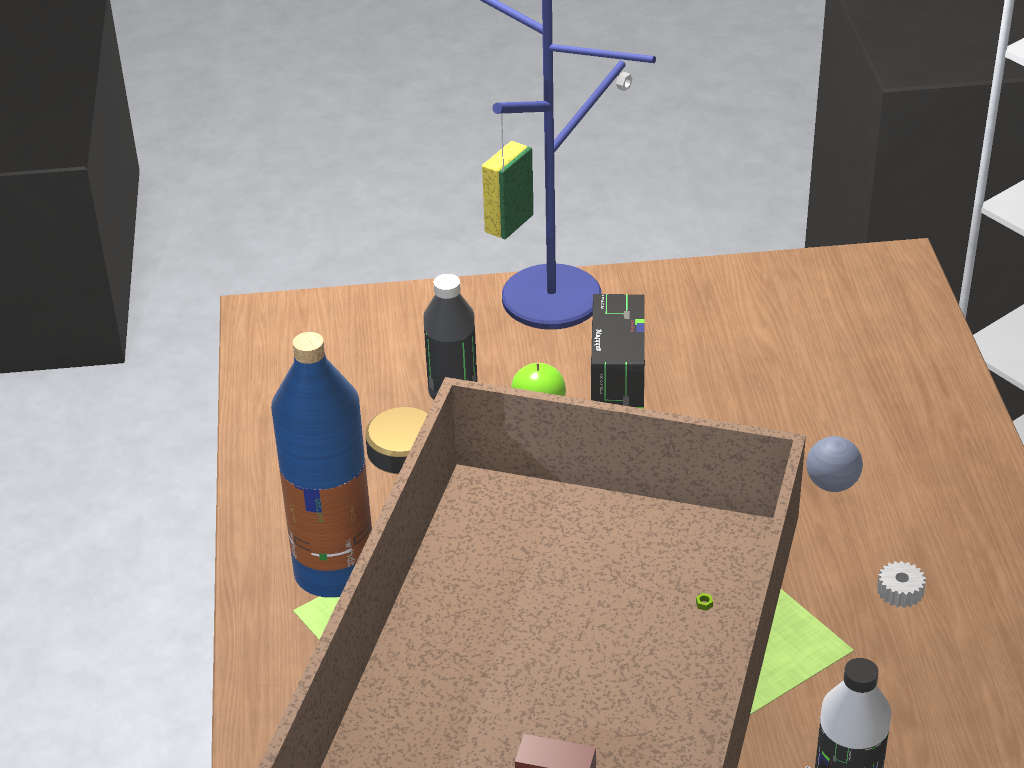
Input: what length is the sponge at [508, 190]
Answer in a sentence.
Output: Lengthwise, the sponge at [508, 190] comes in at around 0.1 m.
Input: Need depth of the sponge at [508, 190] from the camera. Answer in a sentence.
Output: The range from the camera to the sponge at [508, 190] is 2.3 m.
Input: Can you tell whether the gear is broader than 0.094 m? Yes or no?
Output: No
